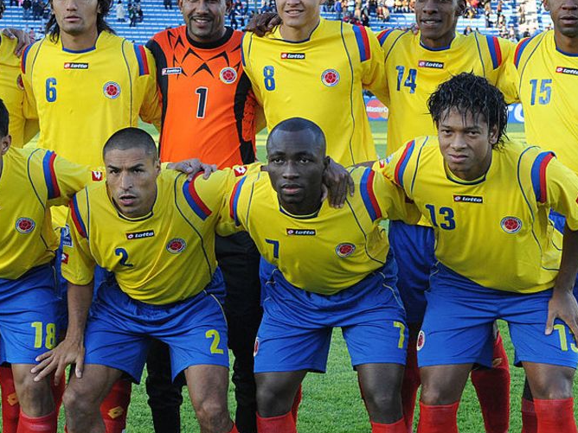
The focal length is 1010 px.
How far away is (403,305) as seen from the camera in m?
4.58

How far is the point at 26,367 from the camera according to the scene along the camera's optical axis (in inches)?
165

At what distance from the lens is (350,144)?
4.85 meters

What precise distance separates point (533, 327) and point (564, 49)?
1272mm

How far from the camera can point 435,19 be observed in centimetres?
474

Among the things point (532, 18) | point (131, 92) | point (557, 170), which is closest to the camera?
point (557, 170)

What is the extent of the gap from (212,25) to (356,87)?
76cm

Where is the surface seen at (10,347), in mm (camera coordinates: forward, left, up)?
(4274, 1194, -560)

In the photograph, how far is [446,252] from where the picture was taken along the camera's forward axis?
4155mm

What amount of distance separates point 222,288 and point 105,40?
1378mm

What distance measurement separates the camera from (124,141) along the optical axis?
4.15 meters

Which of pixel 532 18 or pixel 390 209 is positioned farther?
pixel 532 18

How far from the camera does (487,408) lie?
4.77 meters

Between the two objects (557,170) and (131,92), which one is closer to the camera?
(557,170)

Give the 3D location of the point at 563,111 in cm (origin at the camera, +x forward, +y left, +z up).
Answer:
(444, -117, 45)

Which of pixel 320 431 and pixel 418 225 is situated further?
pixel 320 431

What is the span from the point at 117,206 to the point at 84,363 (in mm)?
677

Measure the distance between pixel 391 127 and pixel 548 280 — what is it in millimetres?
1221

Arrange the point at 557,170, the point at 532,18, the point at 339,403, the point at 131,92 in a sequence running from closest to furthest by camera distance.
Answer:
1. the point at 557,170
2. the point at 131,92
3. the point at 339,403
4. the point at 532,18

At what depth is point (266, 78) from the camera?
191 inches

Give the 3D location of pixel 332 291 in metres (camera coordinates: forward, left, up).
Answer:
(4.28, -0.18, -0.32)

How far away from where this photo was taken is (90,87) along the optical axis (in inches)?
189

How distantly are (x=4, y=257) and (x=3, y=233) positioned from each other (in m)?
0.11
